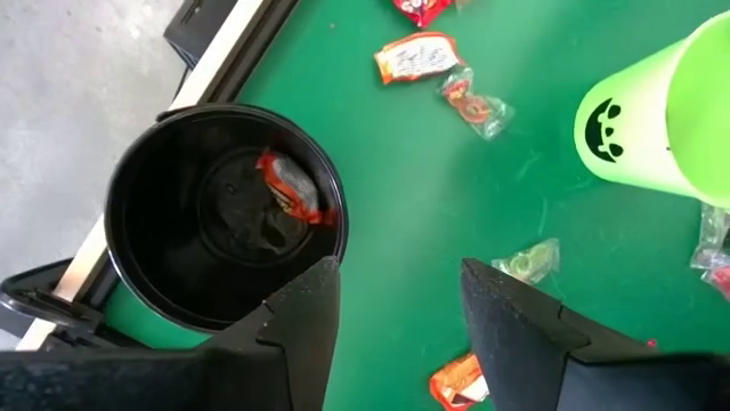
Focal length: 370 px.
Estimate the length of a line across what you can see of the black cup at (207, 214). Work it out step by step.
Actual size: about 14.4 cm
Opposite edges: (116, 268), (320, 149)
Size in pixels = sqrt((320 - 116)^2 + (268 - 149)^2) = 236 px
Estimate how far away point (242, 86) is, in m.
0.333
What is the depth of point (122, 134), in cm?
107.0
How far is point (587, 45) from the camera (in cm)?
37.3
